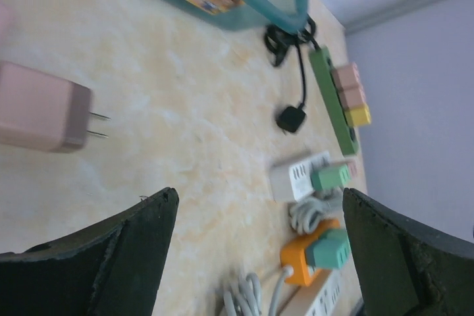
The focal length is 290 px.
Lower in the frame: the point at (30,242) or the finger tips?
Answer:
the point at (30,242)
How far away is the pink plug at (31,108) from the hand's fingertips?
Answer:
129 mm
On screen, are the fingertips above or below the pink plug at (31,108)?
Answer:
below
